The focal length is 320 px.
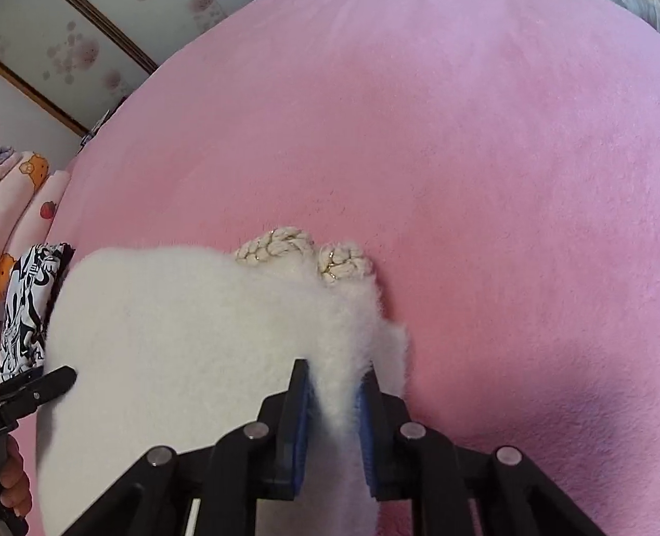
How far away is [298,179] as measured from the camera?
203 mm

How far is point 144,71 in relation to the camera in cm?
140.4

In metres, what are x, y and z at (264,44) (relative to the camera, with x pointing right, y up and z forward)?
(-0.102, 0.353, 0.403)

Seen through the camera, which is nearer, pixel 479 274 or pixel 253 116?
pixel 479 274

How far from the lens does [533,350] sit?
0.332ft

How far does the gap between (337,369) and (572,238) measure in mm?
114

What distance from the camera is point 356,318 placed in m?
0.12

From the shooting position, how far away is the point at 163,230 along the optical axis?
0.27m

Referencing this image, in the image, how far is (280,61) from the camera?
32.7 centimetres

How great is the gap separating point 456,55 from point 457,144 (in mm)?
100

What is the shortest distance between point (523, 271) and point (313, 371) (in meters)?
0.09

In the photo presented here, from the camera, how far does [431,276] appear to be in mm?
136

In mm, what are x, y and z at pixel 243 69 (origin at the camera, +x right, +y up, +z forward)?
(-124, 287, 382)

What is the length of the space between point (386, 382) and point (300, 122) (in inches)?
8.01

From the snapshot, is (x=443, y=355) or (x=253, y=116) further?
(x=253, y=116)

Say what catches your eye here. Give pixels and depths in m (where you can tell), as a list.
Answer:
- black-and-white patterned cloth (28,303)
- garment (176,335): 0.151 m
- pink blanket (514,163): 0.136 m

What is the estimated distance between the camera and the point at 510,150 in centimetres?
13.9

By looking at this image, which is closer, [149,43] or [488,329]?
[488,329]
